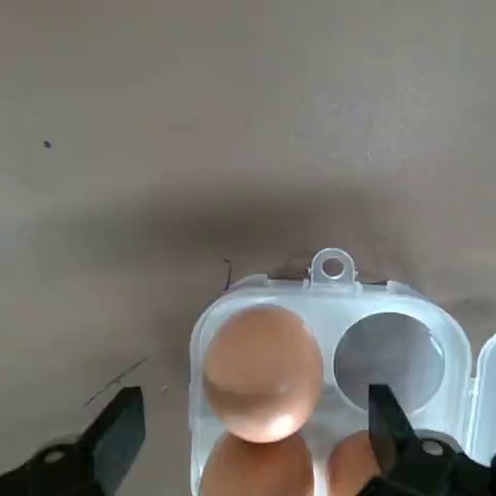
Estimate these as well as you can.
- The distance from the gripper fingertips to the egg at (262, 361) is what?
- About 3.1 cm straight-line.
